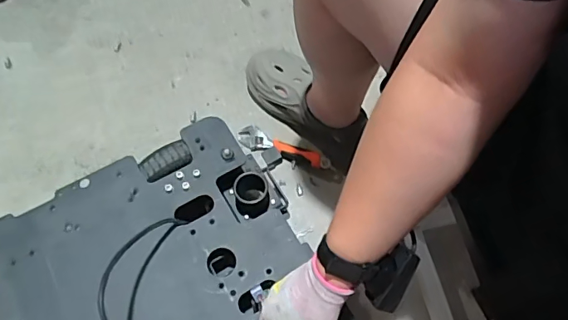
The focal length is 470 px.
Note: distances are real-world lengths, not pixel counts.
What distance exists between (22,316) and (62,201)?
0.157 metres

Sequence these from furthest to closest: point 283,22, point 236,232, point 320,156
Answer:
point 283,22 > point 320,156 > point 236,232

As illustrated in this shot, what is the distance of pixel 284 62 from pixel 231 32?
0.622 feet

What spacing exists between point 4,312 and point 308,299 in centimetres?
40.1

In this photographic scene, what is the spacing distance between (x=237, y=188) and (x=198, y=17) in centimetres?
47.3

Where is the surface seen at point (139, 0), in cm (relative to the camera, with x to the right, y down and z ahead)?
(-32.2, -35.7, 104.7)

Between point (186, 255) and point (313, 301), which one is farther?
point (186, 255)

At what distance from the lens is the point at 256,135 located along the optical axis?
2.947 ft

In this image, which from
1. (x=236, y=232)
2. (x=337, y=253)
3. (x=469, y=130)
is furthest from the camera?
(x=236, y=232)

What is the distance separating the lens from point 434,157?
410 millimetres

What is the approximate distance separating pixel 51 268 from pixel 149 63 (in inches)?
19.02

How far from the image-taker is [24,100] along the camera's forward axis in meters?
0.925

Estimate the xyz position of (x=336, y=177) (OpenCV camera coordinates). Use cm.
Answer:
(10.1, 3.3, 89.1)

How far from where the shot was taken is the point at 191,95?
0.943m

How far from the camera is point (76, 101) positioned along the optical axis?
94.6cm

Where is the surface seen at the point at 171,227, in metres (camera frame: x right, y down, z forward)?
(-0.157, 0.094, 0.658)

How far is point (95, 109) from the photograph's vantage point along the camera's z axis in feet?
3.096

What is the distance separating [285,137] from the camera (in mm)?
919

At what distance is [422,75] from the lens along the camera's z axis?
0.390 meters

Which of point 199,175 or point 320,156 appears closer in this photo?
point 199,175

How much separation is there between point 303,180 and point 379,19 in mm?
453

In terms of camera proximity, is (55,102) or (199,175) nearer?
(199,175)

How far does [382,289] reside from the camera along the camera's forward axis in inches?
19.24
